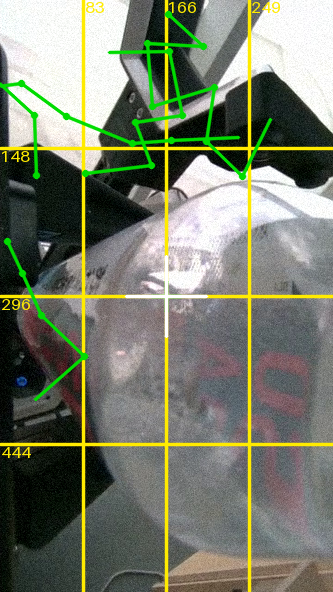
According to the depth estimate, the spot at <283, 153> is 17 cm from the camera.
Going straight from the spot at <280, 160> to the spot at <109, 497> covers 127 cm.
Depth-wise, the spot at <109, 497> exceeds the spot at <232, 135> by 95 cm.
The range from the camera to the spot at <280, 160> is 18 cm.
